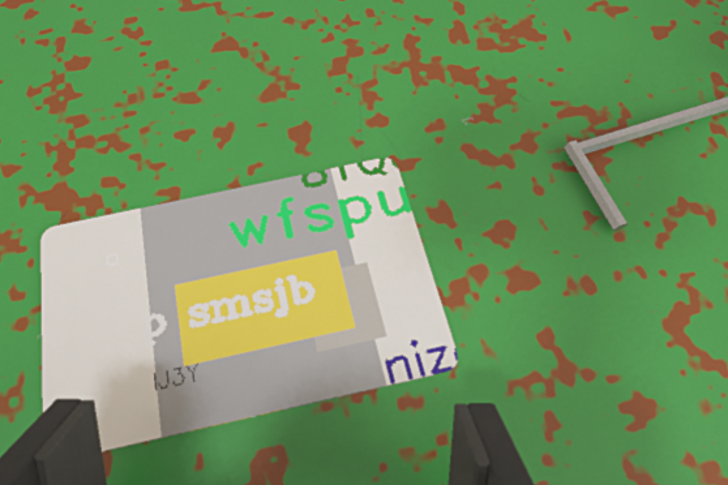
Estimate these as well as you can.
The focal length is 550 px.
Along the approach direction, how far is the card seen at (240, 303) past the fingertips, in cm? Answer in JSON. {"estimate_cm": 3.1}
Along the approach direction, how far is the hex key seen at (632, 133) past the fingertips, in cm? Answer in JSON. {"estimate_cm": 5.6}
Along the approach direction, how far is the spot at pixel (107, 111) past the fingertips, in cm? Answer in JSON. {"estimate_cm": 6.8}
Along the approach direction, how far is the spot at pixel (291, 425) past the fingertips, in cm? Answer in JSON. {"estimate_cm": 1.5}
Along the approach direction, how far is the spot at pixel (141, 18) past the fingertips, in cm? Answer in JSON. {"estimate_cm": 8.9}
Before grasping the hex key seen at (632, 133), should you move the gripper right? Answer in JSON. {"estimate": true}
